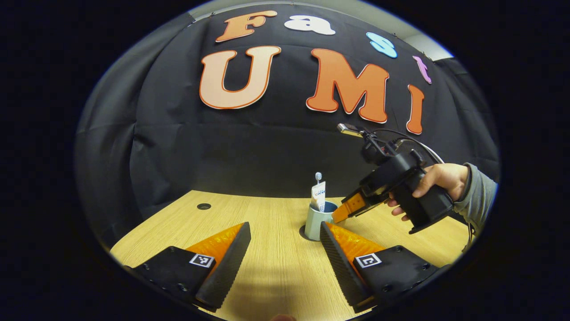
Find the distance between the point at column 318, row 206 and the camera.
0.337 m.
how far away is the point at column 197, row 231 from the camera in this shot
0.319 m.
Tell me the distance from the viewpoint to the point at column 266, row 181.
0.556 m.
